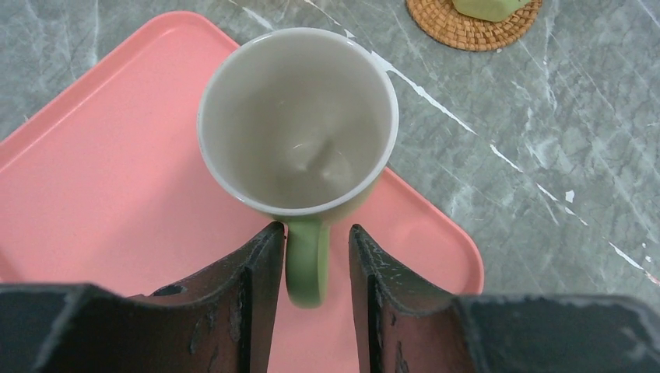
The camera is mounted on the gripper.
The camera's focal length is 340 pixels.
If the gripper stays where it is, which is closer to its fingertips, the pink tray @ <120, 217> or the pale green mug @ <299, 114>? the pale green mug
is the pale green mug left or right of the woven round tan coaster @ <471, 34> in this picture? left
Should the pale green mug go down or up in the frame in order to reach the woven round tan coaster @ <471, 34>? up
